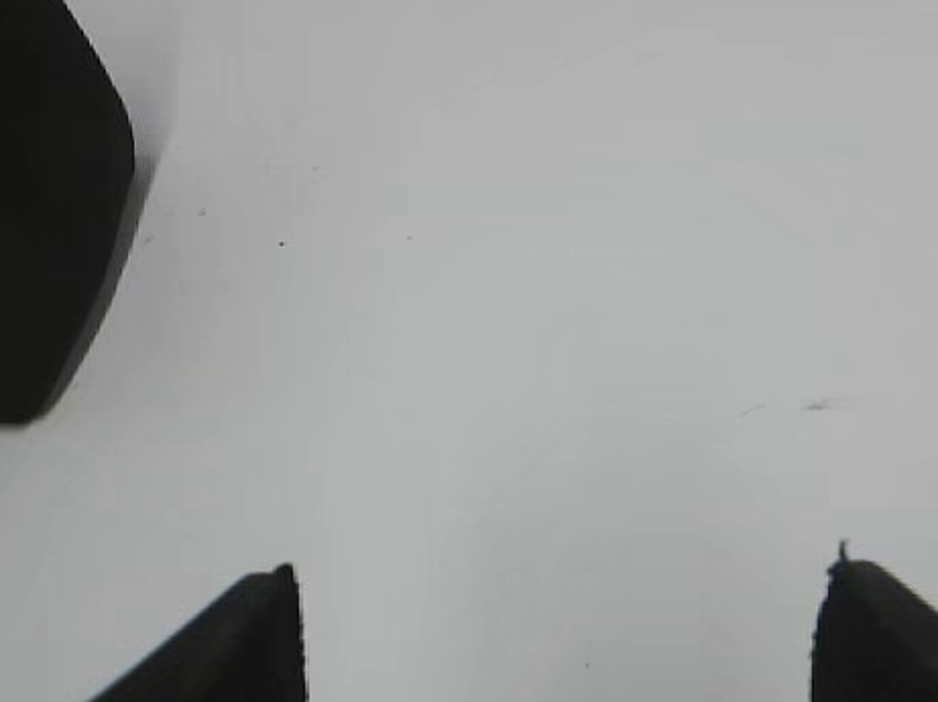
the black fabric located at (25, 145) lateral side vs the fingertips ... Left.
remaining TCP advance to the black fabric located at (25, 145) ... 264mm.
